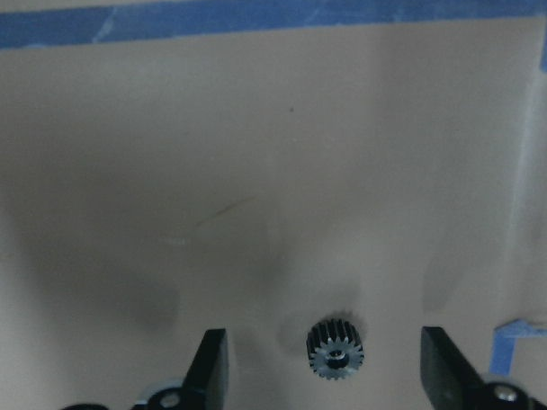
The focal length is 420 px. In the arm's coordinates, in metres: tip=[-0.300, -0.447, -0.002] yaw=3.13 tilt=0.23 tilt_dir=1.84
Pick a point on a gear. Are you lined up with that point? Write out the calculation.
Gear: pixel (335, 344)
Going straight down, the gripper lands at: (322, 345)
Gap right in the picture ~ 0.005 m
Gap up in the picture ~ 0.001 m
Picture right, in the arm's axes = (cos(yaw), sin(yaw)) = (cos(3.13), sin(3.13)) = (-1.000, 0.012)
Picture up, in the arm's axes = (-sin(yaw), cos(yaw)) = (-0.012, -1.000)
Move = gap right * picture right + gap up * picture up = 0.005 * (-1.000, 0.012) + 0.001 * (-0.012, -1.000) = (-0.005, -0.001) m
New position = tip + move = (-0.300, -0.447) + (-0.005, -0.001) = (-0.305, -0.448) m
Length of the move = sqrt((-0.005)**2 + (-0.001)**2) = 0.005 m
Lined up (within 0.02 m)? 0.005 < 0.02, so yes
